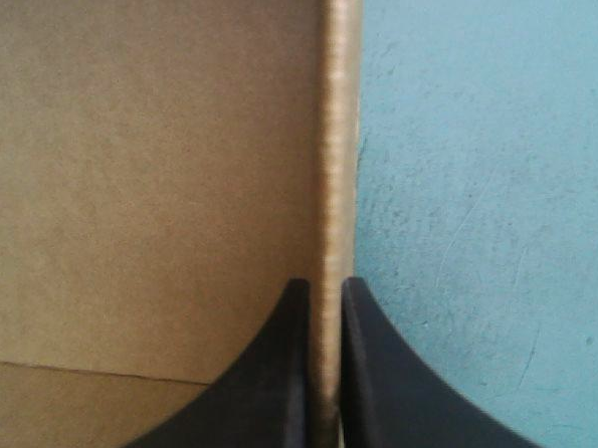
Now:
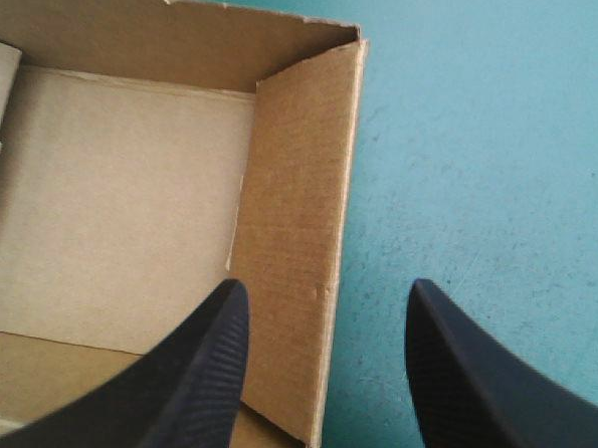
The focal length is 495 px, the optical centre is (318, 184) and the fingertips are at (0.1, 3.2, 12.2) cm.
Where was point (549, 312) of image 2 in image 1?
[564, 216]
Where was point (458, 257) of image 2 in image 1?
[477, 173]
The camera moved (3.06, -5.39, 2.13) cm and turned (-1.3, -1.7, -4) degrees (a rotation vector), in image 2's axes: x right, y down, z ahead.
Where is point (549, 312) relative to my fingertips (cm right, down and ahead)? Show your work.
In image 1: (564, 216)
Lens distortion: small
With the camera's turn undone = (564, 216) rotated by (1.3, 1.7, 4) degrees = (580, 223)
Shift in y = 223 - 312 = -89 px
Pixels from centre = 223 - 184 = 39 px
Depth = (focal length * move down - pixels from centre * move ahead) / shift = (495 * (-5.39) - 39 * 2.13) / (-89) = (-2668.05 - 83.07) / (-89) = -2751.12 / (-89) = 30.9 cm
Right of the camera ~ 14.2 cm
Down from the camera ~ 7.9 cm
Offset = (right, down, depth) - fingertips = (14.2, 7.9, 30.9) - (0.1, 3.2, 12.2) = (14.1, 4.7, 18.7) cm
Would the fingertips close on that exact spot? no
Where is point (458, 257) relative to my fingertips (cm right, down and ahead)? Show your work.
In image 1: (477, 173)
Lens distortion: small
With the camera's turn undone = (477, 173) rotated by (1.3, 1.7, 4) degrees = (494, 173)
Shift in y = 173 - 257 = -84 px
Pixels from centre = 173 - 184 = -11 px
Depth = (focal length * move down - pixels from centre * move ahead) / shift = (495 * (-5.39) - (-11) * 2.13) / (-84) = (-2668.05 - (-23.43)) / (-84) = -2644.62 / (-84) = 31.5 cm
Right of the camera = (x - centre x) * depth / focal length = (458 - 318) * 31.5 / 495 = 8.9 cm
Down from the camera = (y - centre y) * depth / focal length = (257 - 184) * 31.5 / 495 = 4.6 cm
Offset = (right, down, depth) - fingertips = (8.9, 4.6, 31.5) - (0.1, 3.2, 12.2) = (8.8, 1.4, 19.3) cm
Would the fingertips close on that exact spot? no
